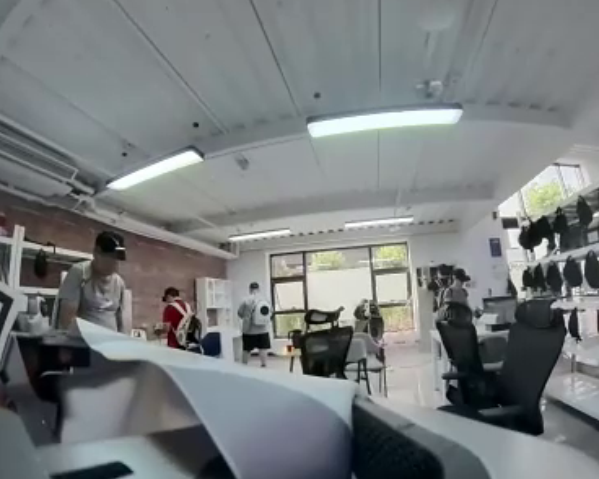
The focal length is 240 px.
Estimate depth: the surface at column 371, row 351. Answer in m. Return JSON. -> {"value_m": 2.60}
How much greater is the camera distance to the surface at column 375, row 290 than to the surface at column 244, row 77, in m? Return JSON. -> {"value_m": 2.56}
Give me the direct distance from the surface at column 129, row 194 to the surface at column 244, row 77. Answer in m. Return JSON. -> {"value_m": 2.64}
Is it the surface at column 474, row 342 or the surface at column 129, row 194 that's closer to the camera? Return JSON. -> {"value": "surface at column 474, row 342"}
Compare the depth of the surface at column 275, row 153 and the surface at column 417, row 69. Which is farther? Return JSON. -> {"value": "surface at column 275, row 153"}
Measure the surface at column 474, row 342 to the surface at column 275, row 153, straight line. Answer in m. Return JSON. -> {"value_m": 2.63}
